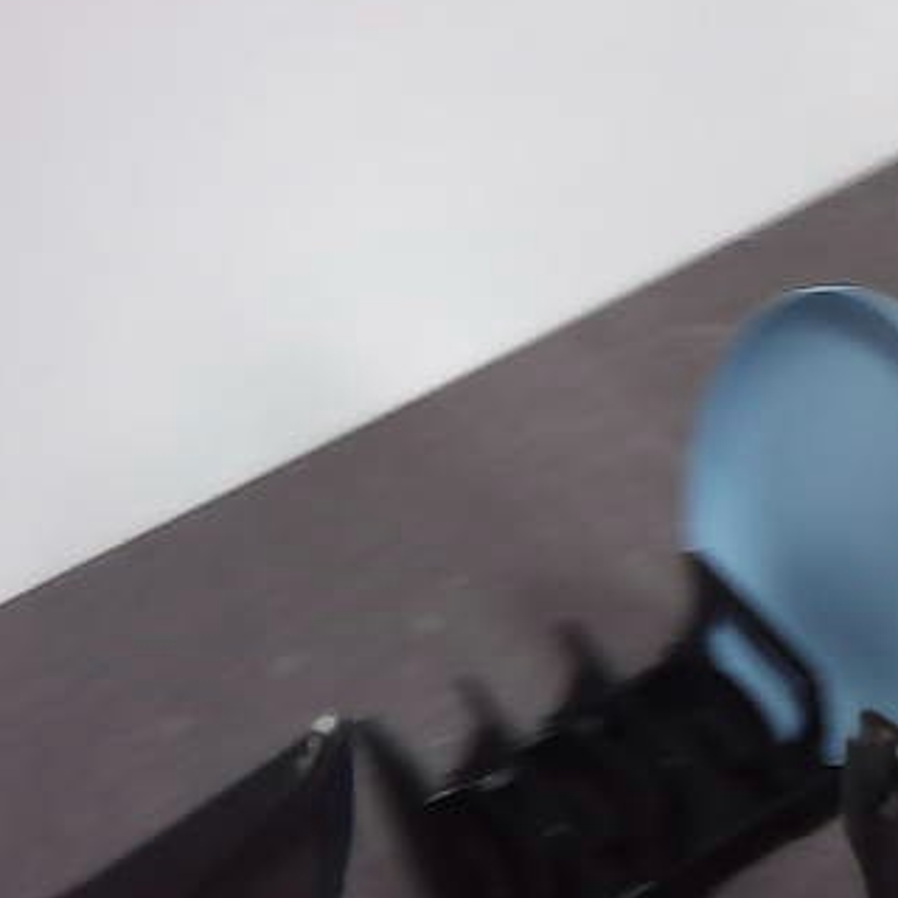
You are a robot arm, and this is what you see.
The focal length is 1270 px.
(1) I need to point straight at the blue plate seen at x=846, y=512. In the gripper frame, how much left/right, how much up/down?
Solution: right 0.105 m and down 0.125 m
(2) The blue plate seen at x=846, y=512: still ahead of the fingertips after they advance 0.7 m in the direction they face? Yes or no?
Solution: no
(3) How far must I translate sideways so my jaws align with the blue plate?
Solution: right 0.105 m
